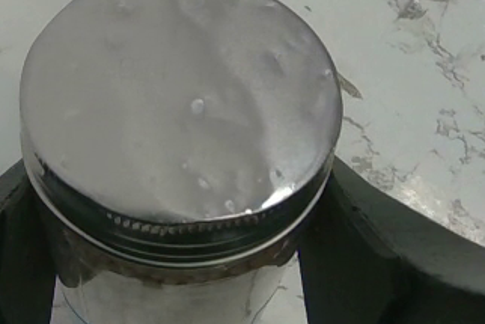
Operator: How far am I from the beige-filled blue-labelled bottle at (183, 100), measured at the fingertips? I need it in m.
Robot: roughly 0.051 metres
